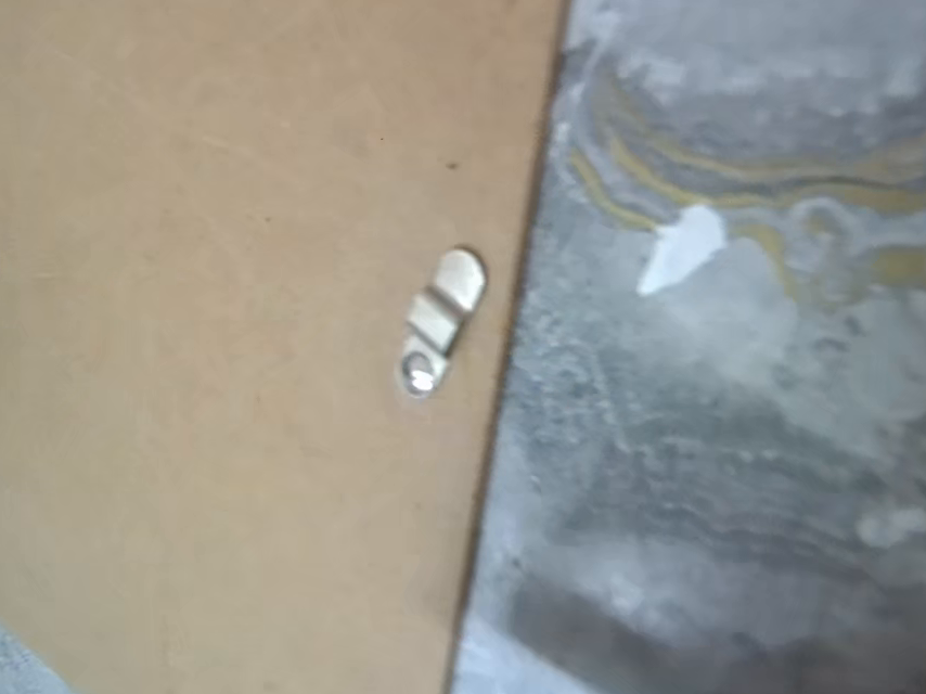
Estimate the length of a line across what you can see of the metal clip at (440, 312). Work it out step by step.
True size ≈ 2.4 cm
Endpoints: (402, 389), (471, 251)
Size in pixels = √((471 − 402)² + (389 − 251)²) = 154 px
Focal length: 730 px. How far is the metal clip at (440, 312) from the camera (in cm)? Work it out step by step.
Distance from the camera = focal length × true size ÷ size in pixels = 730 × 2.4 ÷ 154 = 11.4 cm
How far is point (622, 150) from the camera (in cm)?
9.2
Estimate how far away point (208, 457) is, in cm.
13.7
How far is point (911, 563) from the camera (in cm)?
8.2
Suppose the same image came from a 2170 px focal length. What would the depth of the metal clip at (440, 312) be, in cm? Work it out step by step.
Distance from the camera = focal length × true size ÷ size in pixels = 2170 × 2.4 ÷ 154 = 33.8 cm
